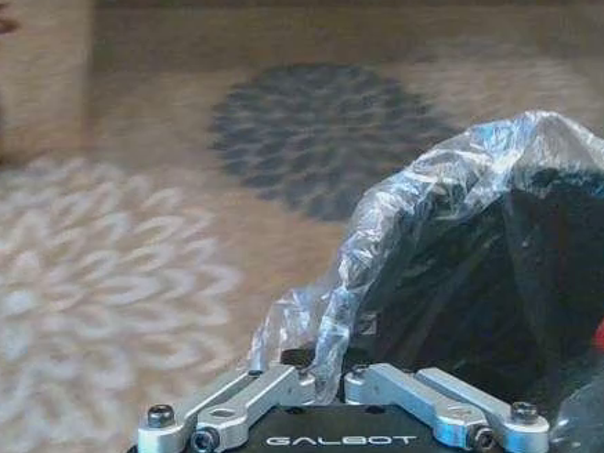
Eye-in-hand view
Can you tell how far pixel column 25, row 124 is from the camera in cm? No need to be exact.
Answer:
75
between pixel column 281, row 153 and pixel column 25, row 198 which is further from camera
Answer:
pixel column 281, row 153
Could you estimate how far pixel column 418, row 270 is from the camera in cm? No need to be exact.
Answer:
21
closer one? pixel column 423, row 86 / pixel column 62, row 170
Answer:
pixel column 62, row 170
